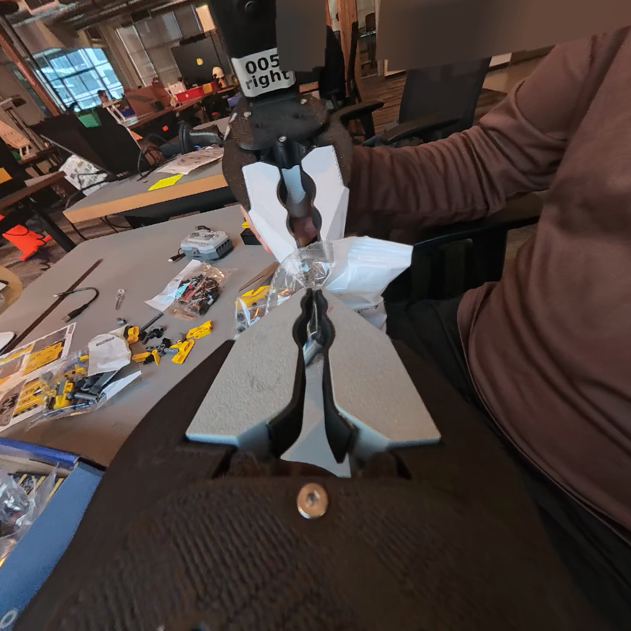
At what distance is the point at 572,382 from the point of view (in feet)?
0.707

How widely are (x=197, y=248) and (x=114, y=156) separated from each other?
0.681 m

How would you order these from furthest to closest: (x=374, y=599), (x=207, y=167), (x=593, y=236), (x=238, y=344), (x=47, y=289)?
(x=207, y=167) > (x=47, y=289) > (x=593, y=236) > (x=238, y=344) > (x=374, y=599)

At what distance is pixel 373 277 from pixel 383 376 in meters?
0.070

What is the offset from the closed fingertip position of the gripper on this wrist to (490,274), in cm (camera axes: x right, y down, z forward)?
(32.6, -6.1, 34.1)

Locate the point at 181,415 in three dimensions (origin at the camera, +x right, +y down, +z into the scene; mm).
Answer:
(-35, 26, 69)

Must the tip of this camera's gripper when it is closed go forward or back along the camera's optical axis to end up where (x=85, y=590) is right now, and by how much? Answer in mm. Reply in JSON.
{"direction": "back", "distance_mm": 113}

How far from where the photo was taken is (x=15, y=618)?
0.569ft

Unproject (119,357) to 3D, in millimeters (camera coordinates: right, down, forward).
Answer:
(-254, 54, 343)

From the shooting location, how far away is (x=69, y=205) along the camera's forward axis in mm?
784

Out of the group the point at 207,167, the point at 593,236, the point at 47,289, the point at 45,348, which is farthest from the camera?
the point at 207,167

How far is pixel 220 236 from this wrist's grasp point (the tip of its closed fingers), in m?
0.429

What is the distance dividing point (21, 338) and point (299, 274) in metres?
0.614

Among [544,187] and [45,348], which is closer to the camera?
[544,187]

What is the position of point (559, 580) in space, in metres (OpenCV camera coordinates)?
(0.040, 0.044, 0.044)

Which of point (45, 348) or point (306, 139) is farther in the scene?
point (45, 348)

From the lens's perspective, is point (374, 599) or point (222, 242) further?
point (222, 242)

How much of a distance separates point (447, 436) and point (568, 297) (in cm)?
25.1

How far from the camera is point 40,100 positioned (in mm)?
4999

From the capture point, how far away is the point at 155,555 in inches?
1.69

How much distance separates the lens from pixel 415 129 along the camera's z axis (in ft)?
2.602

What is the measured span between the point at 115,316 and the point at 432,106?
49.43 inches

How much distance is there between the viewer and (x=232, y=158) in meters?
0.191

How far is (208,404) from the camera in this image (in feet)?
0.238

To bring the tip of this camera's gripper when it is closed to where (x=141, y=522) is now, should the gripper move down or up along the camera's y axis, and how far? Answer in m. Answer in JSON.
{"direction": "down", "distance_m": 0.052}

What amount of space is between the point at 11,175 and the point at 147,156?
12.757ft

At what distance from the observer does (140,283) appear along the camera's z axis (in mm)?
521
